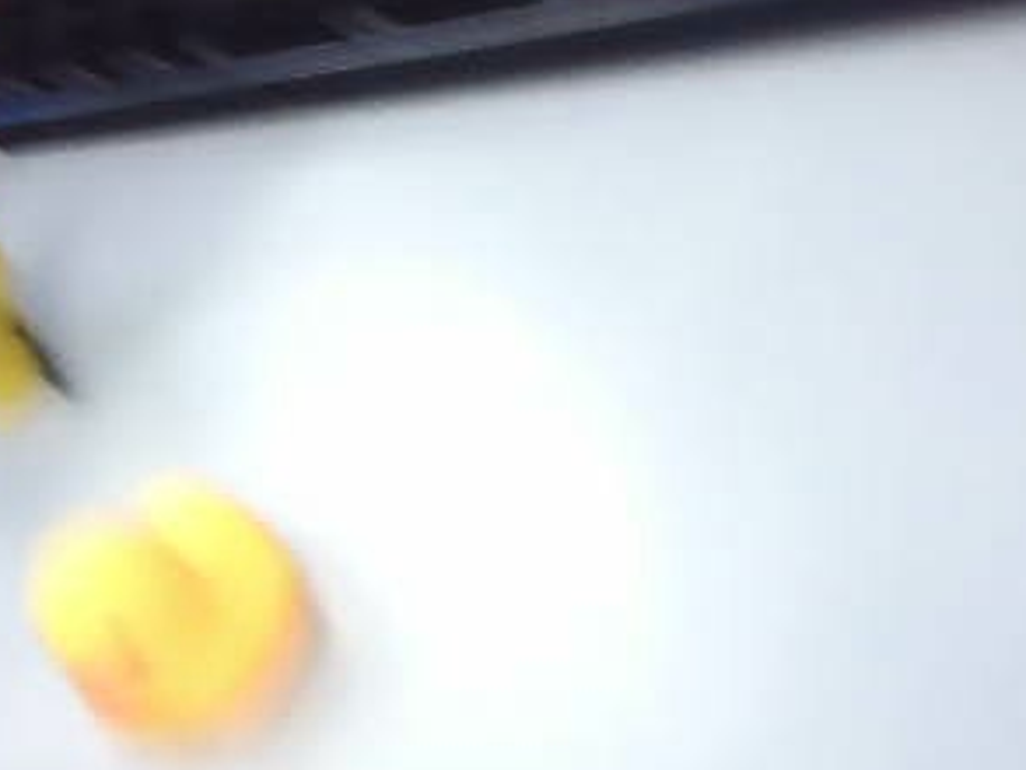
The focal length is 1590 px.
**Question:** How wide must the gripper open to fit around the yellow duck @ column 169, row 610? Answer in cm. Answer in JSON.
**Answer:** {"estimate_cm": 4.4}

